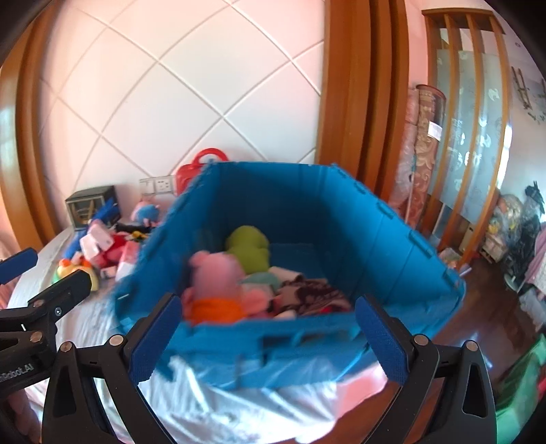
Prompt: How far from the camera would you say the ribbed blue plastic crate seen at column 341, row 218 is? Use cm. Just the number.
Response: 54.4

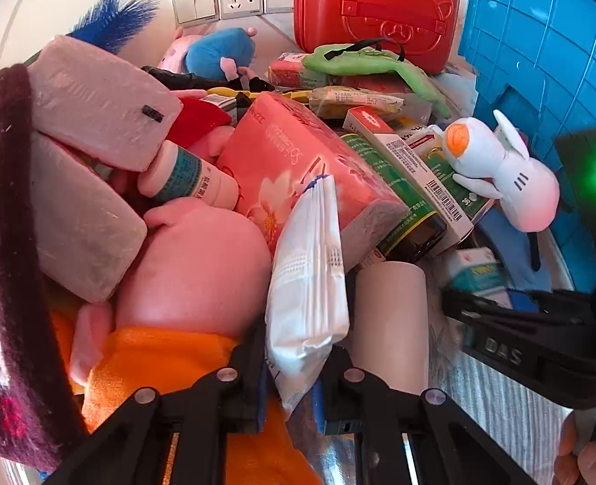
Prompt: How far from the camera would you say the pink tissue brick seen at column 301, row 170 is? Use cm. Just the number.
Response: 13.0

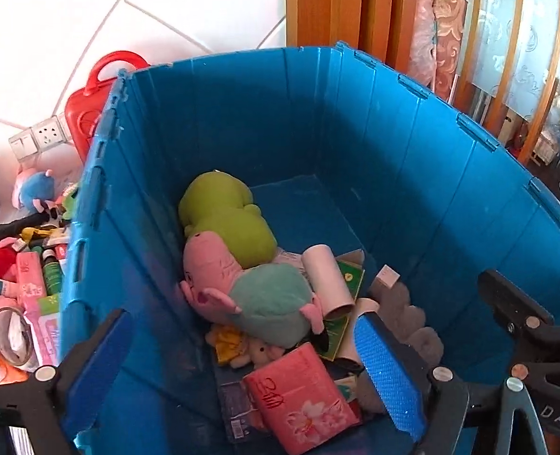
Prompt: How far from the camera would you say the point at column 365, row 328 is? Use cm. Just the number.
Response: 10.7

